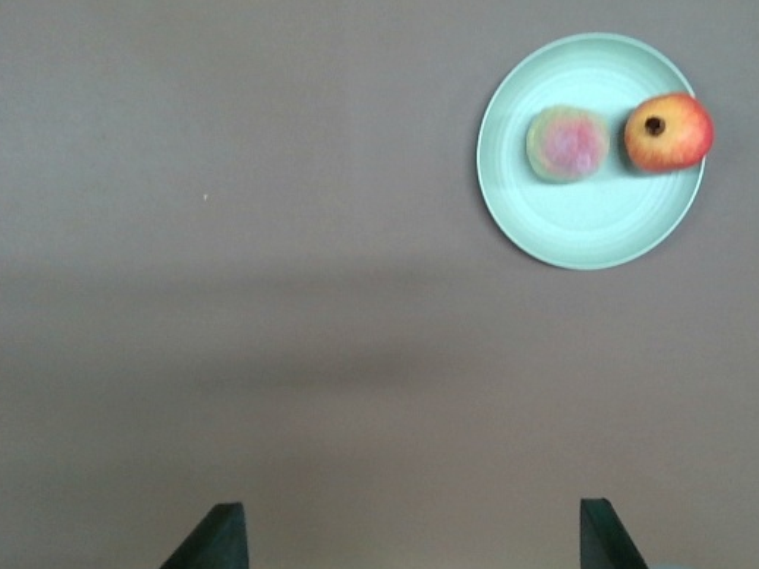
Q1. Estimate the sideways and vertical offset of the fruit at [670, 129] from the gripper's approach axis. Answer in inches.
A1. Shift 8.2 inches to the right and 6.9 inches up.

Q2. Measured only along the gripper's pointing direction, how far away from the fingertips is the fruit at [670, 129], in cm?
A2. I'd say 35.7 centimetres.

